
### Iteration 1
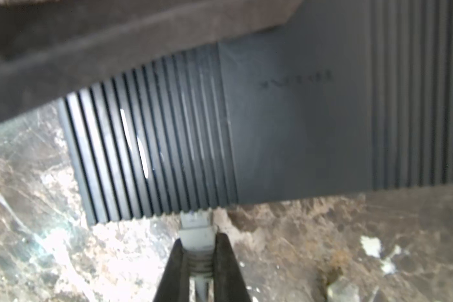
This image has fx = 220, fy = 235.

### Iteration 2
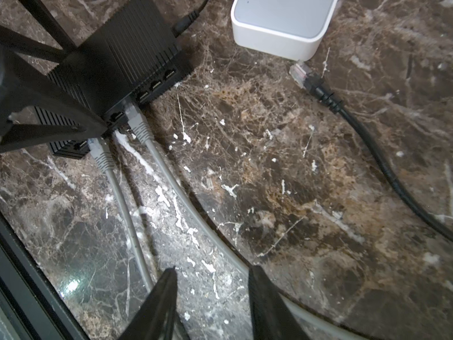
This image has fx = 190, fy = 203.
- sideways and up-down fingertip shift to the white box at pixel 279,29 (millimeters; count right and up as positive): (50, 109)
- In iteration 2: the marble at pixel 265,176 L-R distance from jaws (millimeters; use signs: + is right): 43
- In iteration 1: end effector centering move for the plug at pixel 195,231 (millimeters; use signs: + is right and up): (-1, 15)
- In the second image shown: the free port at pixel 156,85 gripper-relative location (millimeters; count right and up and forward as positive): (-46, 74, 112)
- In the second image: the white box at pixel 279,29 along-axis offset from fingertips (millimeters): 102
